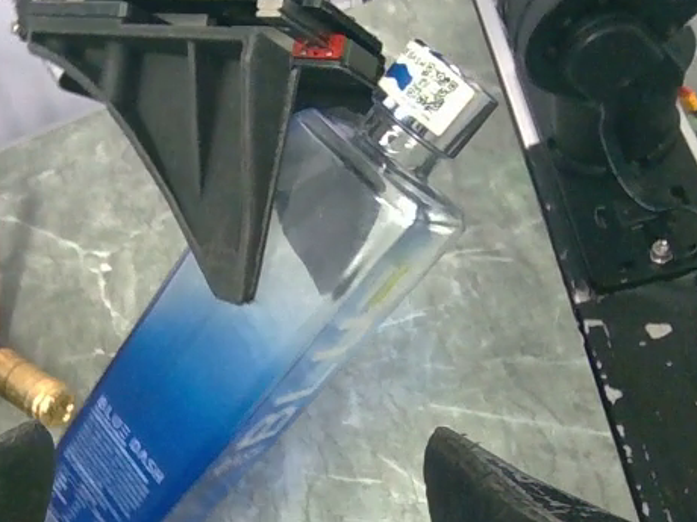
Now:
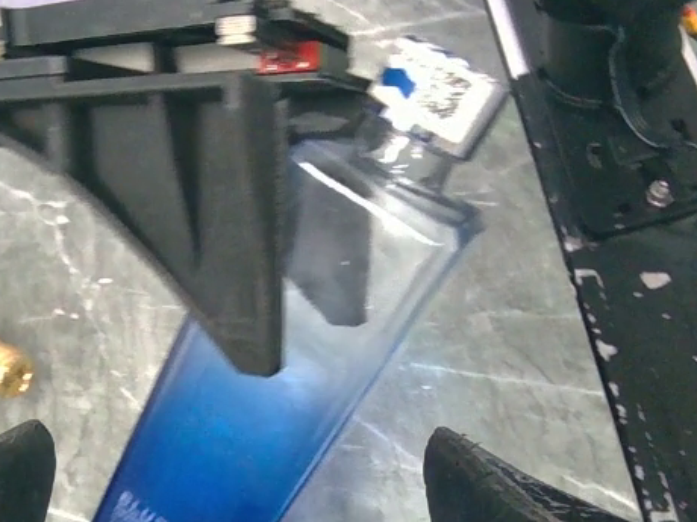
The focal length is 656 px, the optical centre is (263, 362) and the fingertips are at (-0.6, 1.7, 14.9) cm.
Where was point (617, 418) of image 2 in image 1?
[624, 458]
